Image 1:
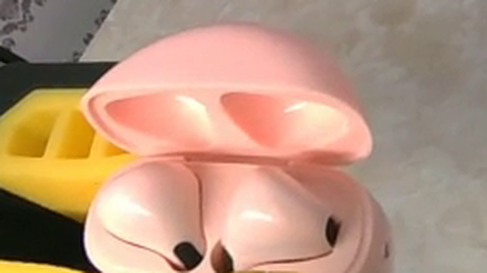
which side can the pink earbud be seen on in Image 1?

Left.

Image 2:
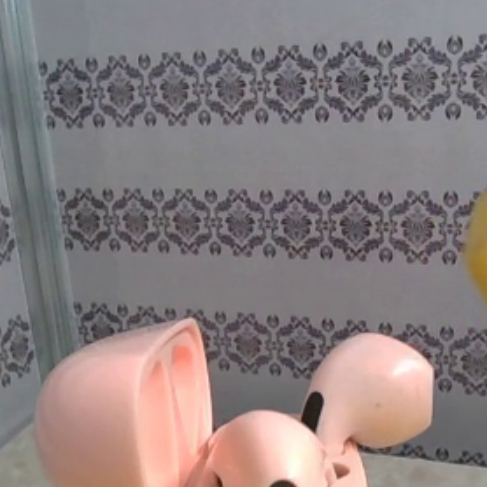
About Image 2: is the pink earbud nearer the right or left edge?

Right.

